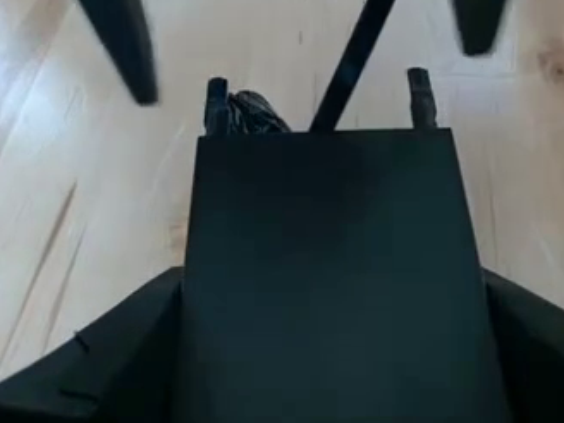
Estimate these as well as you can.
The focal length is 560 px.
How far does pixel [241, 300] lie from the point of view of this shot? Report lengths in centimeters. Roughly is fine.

The camera is 9 centimeters from pixel [241, 300].

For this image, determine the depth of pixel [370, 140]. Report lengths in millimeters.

The camera is 105 millimeters from pixel [370, 140].

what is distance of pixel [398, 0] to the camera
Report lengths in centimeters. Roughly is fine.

The camera is 20 centimeters from pixel [398, 0].

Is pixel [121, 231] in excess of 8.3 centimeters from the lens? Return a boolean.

true

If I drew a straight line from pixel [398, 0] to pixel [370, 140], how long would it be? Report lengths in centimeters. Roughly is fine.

Best guess: 12 centimeters.

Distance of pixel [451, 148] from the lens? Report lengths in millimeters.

103 millimeters from the camera.

